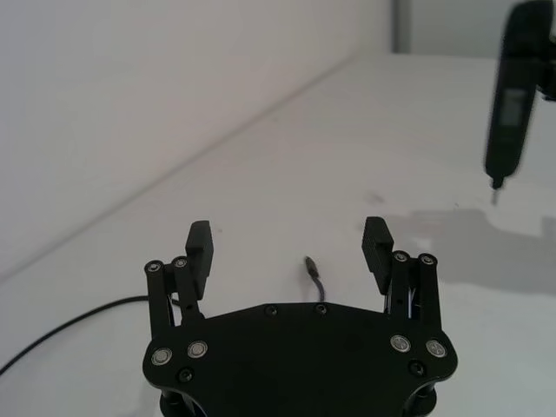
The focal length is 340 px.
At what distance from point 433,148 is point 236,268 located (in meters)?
0.405

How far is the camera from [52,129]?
40.3 centimetres

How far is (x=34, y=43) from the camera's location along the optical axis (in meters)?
0.362

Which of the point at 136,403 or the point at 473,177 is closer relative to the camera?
the point at 136,403

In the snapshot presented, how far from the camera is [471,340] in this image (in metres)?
0.275

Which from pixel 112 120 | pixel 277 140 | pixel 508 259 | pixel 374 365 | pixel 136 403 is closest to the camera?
pixel 374 365

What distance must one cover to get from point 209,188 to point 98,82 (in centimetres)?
19.9

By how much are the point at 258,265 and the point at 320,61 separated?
59.9 cm

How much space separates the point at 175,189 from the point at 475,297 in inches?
16.27

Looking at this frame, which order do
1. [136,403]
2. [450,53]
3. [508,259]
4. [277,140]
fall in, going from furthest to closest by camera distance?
1. [450,53]
2. [277,140]
3. [508,259]
4. [136,403]

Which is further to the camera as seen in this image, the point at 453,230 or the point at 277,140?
the point at 277,140

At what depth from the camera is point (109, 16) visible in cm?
41.1

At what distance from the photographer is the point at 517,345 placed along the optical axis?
0.269 metres

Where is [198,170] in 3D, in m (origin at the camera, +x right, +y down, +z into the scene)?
(-0.129, -0.065, 0.562)

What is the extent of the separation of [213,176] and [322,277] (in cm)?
27.5

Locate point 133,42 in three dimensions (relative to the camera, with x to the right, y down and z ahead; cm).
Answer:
(-18.8, -22.0, 44.3)

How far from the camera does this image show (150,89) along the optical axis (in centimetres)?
48.5

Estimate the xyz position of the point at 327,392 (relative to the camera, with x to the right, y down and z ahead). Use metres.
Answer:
(0.014, 0.051, 0.095)

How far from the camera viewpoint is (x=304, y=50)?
2.409 feet

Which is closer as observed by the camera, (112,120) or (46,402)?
(46,402)

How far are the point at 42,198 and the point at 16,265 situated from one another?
0.088 m

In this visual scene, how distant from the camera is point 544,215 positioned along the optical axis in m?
0.403

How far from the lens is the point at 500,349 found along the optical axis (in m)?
0.267
